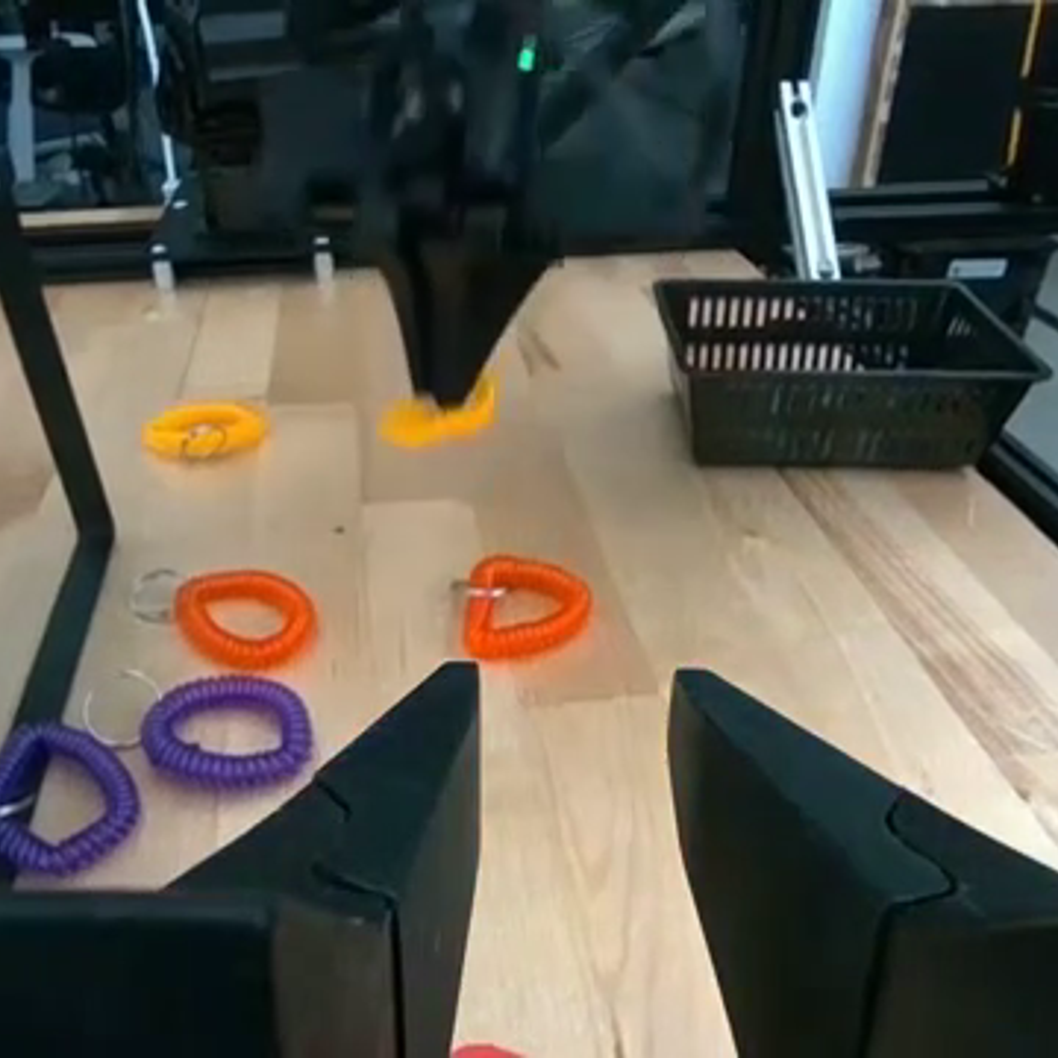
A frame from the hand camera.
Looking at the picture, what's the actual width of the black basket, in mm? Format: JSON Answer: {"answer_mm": 151}
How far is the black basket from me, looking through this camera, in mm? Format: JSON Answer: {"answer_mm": 495}
